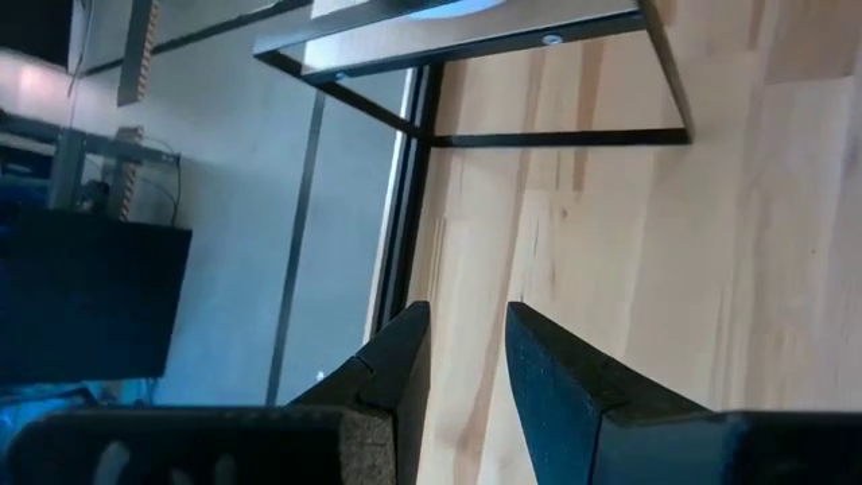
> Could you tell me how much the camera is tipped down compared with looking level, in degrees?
53°
